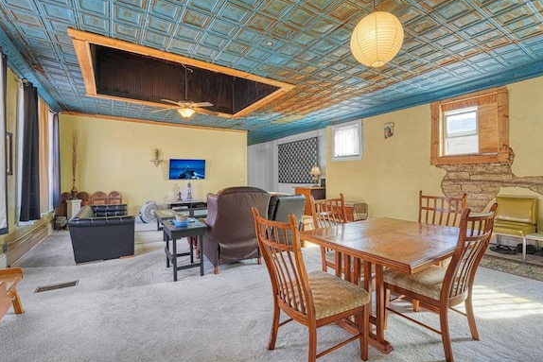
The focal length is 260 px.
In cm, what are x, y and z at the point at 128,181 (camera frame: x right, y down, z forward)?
(-392, 2, 711)

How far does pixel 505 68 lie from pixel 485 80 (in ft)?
1.17

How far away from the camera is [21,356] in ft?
5.66

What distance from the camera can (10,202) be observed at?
355 cm

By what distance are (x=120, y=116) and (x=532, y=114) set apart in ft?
27.9

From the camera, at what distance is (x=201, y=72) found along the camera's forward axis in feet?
17.6

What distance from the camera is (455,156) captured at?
474 cm

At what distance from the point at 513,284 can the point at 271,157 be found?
811 centimetres

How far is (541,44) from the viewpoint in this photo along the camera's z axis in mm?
3276

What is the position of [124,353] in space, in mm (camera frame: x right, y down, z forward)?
(-999, 1169, 1771)

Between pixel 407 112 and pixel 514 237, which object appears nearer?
pixel 514 237

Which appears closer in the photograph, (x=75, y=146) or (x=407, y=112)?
(x=407, y=112)

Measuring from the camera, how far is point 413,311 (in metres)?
2.29

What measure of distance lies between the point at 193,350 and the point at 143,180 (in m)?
6.41

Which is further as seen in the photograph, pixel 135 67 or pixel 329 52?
pixel 135 67

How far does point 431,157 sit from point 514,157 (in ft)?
3.94

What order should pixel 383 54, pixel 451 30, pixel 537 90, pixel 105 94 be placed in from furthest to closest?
pixel 105 94
pixel 537 90
pixel 451 30
pixel 383 54

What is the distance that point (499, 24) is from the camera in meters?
2.82

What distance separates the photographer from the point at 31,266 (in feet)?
11.3

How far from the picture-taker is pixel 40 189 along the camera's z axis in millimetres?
4376

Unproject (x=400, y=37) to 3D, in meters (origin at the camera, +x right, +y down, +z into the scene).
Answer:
(1.03, -1.15, 2.08)

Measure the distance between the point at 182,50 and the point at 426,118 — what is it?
4592mm

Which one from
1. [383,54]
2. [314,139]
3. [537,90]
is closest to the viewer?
[383,54]
